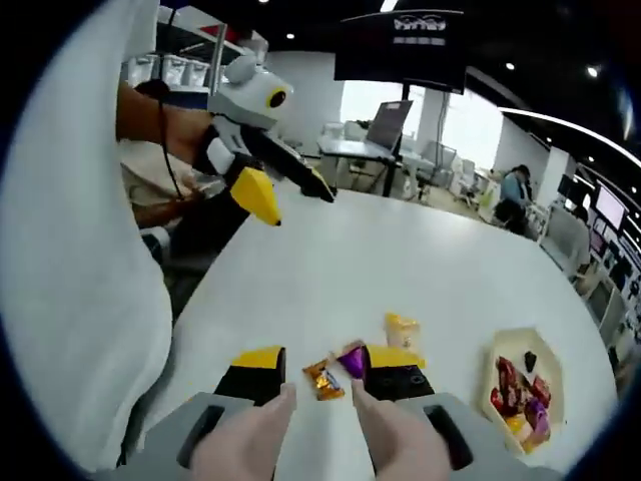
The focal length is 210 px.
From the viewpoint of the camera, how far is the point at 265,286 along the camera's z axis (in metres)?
0.276

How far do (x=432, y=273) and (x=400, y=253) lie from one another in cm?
7.4

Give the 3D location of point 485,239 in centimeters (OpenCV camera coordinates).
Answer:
(49.8, -2.6, 51.9)

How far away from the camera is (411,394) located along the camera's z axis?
6.2 cm

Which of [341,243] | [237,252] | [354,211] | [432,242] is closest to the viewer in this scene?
[237,252]

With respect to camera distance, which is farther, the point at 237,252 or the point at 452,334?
the point at 237,252

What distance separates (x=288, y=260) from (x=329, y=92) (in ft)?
14.333

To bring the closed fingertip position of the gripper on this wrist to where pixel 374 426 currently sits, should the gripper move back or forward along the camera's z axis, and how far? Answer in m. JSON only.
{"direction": "back", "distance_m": 0.069}

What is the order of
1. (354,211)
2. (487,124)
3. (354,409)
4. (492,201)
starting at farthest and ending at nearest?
(487,124)
(492,201)
(354,211)
(354,409)

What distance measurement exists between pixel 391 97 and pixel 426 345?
4622 millimetres

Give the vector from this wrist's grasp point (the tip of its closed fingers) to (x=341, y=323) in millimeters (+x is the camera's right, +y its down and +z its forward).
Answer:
(9, 35, 116)

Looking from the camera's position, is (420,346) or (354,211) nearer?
(420,346)

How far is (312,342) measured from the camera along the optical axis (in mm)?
217

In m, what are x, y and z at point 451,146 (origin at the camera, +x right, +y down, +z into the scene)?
(2.893, -2.317, 3.807)

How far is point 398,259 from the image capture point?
0.370 m

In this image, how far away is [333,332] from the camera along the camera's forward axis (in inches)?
9.10

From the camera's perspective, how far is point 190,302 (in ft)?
0.751

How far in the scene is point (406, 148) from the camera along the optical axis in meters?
2.182

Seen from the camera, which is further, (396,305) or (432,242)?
(432,242)

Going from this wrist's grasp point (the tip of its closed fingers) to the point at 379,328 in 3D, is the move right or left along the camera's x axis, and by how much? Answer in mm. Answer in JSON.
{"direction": "right", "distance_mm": 56}

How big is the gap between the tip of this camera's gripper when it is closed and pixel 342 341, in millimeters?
107

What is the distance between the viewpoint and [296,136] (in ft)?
12.822

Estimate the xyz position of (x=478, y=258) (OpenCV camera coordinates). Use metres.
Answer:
(0.377, 0.024, 0.420)

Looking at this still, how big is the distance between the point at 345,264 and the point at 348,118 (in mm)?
4250

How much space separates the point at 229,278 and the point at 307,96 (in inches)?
174.44

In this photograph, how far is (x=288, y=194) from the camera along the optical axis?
54.6cm

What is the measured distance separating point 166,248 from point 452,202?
411.9 centimetres
